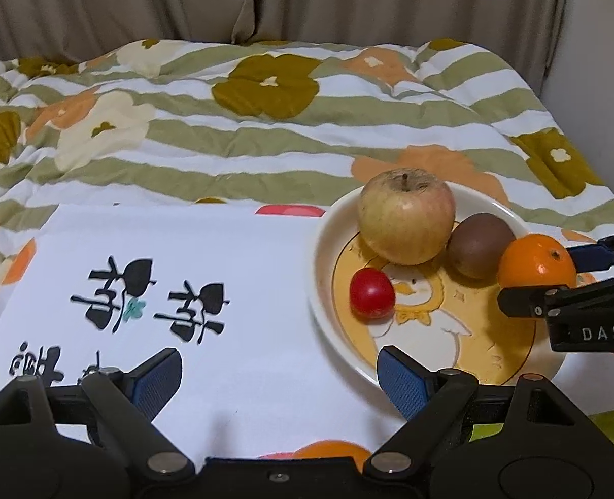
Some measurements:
The additional distance from the camera to the point at column 139, row 10, beyond the point at column 295, row 439, is 77.7 cm.
The distance between the camera and the point at column 157, row 27 comes out to 103.4 cm.
The photo places the point at column 83, row 7 at a depth of 96.9 cm.
Judging by eye, the point at column 436, row 401 is 8.4 cm from the camera.
Checking the point at column 27, row 226 against the point at column 241, row 237, the farther from the camera turns out to be the point at column 27, row 226.
As the crow flies, the point at column 139, row 10 to the point at column 83, row 7 is 25.1 cm.
The point at column 157, row 27 and the point at column 27, row 226 are 83.4 cm apart.
